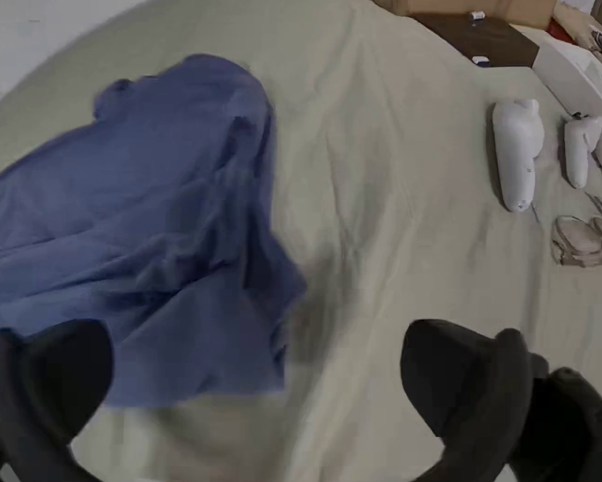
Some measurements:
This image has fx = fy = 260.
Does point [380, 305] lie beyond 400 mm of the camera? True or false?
False.
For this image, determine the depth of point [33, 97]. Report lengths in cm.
It's 33.9 cm away.
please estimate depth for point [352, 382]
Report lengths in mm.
I'd estimate 149 mm.
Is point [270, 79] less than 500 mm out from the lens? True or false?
True.
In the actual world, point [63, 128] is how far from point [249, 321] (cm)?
Roughly 40.1 cm.
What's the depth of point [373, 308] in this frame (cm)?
It's about 16.4 cm away.
